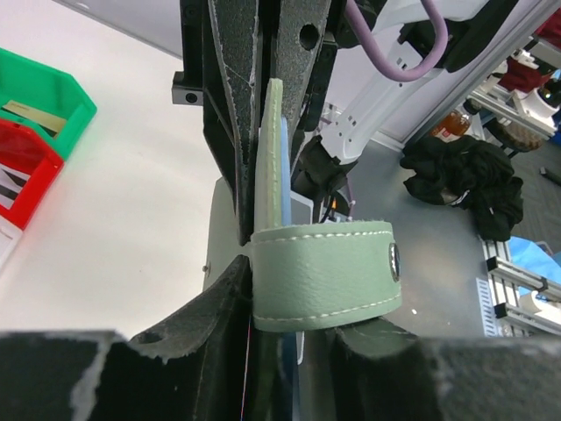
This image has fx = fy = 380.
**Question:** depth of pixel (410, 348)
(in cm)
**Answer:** 3.9cm

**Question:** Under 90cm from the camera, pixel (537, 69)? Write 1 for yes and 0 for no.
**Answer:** 0

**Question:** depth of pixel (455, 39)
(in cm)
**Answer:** 43.3cm

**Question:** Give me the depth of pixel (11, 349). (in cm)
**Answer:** 3.3cm

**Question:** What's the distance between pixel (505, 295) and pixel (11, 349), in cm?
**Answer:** 95.2cm

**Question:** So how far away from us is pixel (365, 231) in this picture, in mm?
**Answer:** 94mm

